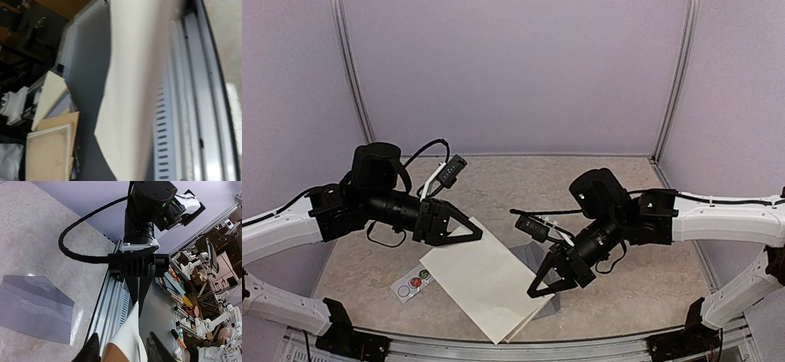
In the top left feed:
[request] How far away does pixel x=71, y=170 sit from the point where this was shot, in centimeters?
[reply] Pixel x=71, y=170 sits 47.0 cm from the camera.
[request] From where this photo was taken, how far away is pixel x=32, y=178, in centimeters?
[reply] From the lens, pixel x=32, y=178 is about 60.3 cm away.
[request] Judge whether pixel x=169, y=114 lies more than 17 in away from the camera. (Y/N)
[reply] N
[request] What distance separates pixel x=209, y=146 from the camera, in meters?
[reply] The distance between the lens and pixel x=209, y=146 is 0.281 m.
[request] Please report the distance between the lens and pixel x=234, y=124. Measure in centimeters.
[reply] In camera coordinates, pixel x=234, y=124 has a depth of 26.7 cm.
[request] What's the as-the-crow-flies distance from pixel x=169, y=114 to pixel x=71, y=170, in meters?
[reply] Measured point to point, pixel x=169, y=114 and pixel x=71, y=170 are 0.271 m apart.
